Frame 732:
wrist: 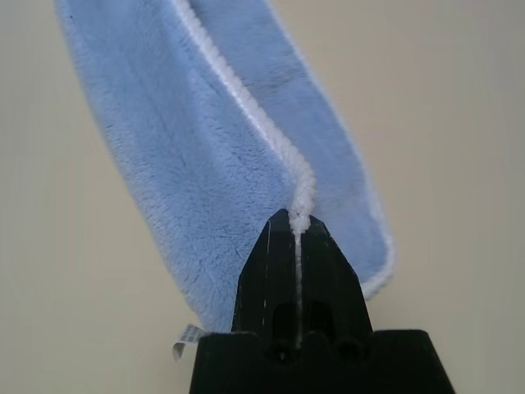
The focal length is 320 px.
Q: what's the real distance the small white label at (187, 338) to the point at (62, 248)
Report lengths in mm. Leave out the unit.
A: 69
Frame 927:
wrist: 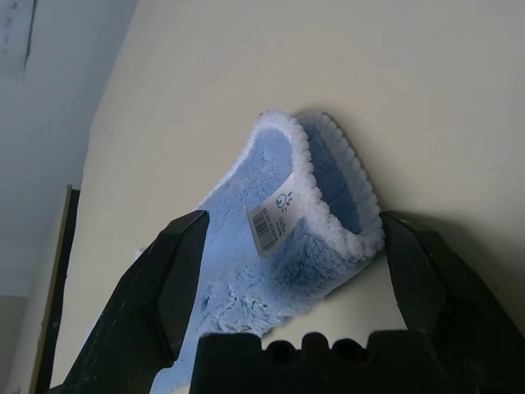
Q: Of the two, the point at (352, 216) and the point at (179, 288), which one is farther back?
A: point at (352, 216)
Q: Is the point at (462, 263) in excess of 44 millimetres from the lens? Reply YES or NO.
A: YES
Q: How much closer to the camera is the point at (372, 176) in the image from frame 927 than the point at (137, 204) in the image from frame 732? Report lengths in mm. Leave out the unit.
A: 21
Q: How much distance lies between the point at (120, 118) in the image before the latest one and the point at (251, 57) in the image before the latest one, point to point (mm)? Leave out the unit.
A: 92
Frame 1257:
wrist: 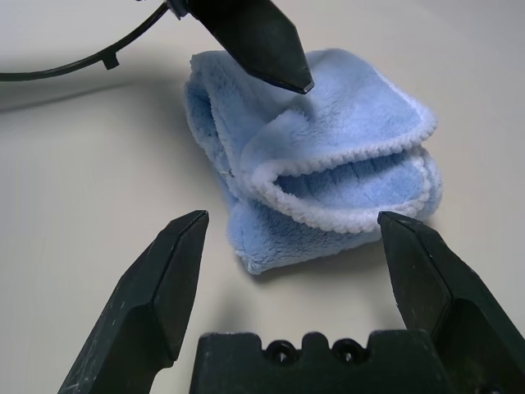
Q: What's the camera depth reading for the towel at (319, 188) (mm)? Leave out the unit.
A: 158
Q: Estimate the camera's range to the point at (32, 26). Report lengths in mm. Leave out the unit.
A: 256
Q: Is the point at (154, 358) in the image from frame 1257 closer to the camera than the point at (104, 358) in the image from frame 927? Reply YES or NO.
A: NO
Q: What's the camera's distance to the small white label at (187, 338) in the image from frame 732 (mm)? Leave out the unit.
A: 141
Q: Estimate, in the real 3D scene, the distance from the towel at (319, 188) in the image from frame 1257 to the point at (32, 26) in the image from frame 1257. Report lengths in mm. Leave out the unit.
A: 267
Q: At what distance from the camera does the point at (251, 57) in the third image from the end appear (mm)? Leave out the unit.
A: 204
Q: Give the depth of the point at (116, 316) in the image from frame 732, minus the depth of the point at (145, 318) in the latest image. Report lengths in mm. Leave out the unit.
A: 58
